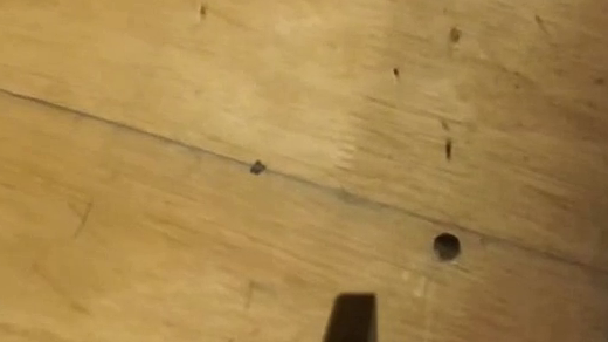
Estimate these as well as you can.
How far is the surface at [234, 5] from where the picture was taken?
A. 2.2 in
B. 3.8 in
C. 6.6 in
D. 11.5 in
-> D. 11.5 in
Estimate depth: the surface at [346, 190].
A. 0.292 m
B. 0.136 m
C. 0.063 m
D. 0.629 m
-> A. 0.292 m
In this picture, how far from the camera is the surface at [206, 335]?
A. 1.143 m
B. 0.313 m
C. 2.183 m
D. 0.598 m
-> B. 0.313 m
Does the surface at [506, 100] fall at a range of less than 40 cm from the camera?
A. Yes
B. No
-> A. Yes
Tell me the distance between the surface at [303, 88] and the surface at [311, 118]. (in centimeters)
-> 1.0 cm.
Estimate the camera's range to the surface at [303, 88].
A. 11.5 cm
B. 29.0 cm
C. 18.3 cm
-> B. 29.0 cm
